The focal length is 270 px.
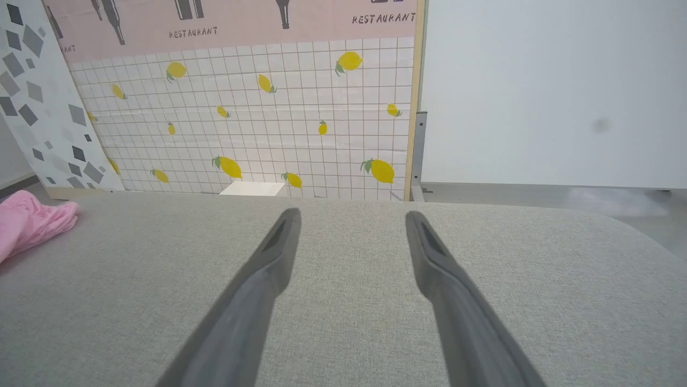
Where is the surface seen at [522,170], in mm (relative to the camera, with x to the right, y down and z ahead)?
(689, -82, 1015)

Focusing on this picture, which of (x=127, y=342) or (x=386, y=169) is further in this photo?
(x=386, y=169)

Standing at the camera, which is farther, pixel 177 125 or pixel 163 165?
pixel 163 165

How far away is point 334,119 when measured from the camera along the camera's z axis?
0.879 meters

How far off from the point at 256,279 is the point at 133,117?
125.0 cm

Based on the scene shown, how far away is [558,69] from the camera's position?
836 mm

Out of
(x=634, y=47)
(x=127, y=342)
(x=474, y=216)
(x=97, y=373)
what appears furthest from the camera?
(x=634, y=47)

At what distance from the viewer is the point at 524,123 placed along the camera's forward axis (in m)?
0.933

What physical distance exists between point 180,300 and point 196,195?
272 millimetres

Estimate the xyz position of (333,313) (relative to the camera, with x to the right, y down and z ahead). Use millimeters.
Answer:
(-10, 115, 249)

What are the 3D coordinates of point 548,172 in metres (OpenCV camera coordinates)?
(0.783, -0.073, 1.000)

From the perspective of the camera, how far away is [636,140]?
88.8 cm

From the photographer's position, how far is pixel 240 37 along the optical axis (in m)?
0.809

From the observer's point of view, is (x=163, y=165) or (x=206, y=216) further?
(x=163, y=165)

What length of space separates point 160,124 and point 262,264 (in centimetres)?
116.8

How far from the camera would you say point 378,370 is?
203 millimetres

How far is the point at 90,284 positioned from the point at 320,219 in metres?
0.288

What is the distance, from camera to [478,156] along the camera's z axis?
101.7 cm

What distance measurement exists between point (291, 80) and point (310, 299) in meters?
0.756

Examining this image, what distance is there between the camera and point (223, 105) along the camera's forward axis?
919mm

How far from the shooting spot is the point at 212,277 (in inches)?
11.68

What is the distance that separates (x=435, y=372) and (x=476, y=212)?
10.37 inches

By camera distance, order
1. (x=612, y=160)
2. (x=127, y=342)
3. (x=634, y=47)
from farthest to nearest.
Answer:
(x=612, y=160), (x=634, y=47), (x=127, y=342)
